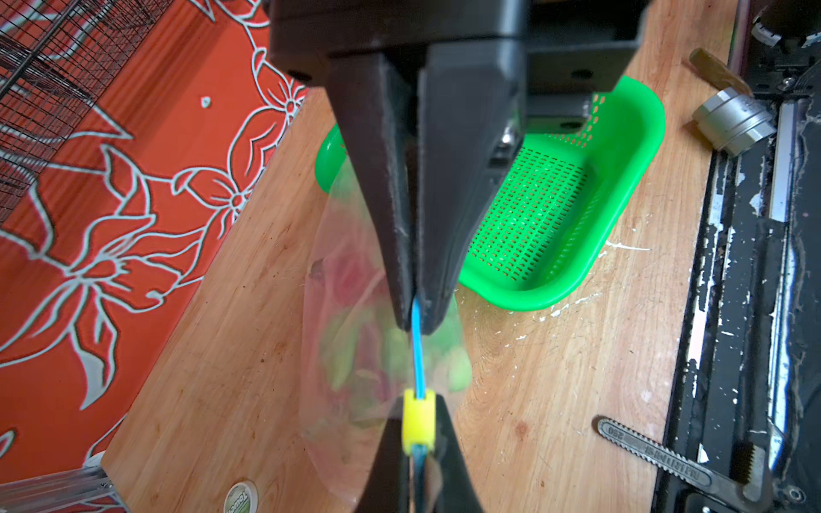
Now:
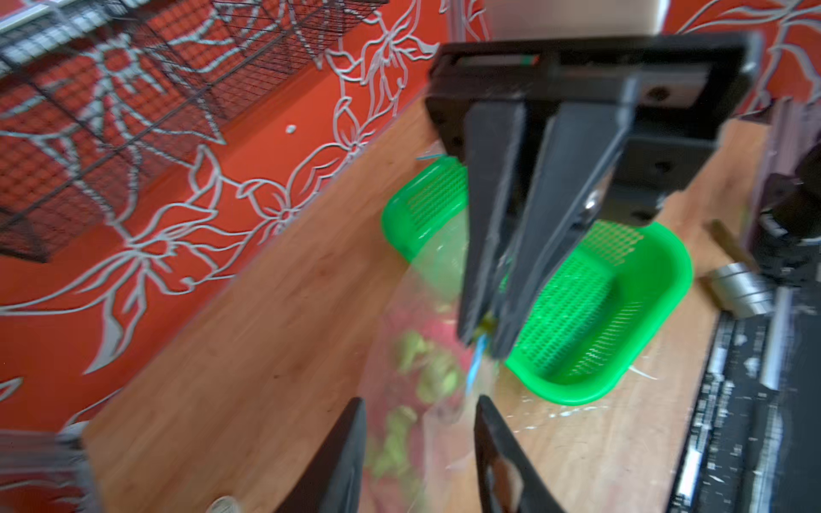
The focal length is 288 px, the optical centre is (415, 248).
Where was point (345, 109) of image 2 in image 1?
[264, 63]
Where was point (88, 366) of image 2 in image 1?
[83, 400]
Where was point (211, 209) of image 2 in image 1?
[147, 214]
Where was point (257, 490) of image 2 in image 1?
[268, 468]
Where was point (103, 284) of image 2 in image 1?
[58, 321]
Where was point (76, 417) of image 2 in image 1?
[93, 449]
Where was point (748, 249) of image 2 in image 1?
[739, 71]
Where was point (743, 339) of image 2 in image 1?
[741, 177]
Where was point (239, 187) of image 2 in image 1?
[170, 183]
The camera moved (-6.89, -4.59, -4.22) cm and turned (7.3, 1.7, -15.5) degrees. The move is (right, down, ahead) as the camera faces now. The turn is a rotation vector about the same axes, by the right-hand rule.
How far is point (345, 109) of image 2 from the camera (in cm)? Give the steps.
Same point in image 1: (264, 63)
Lens distortion: small, but non-square pixels can throw off triangulation
Depth by eye ≈ 65.8 cm
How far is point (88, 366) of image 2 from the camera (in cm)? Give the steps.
Same point in image 1: (83, 400)
Lens distortion: small, but non-square pixels can throw off triangulation
Depth by eye ≈ 45.5 cm
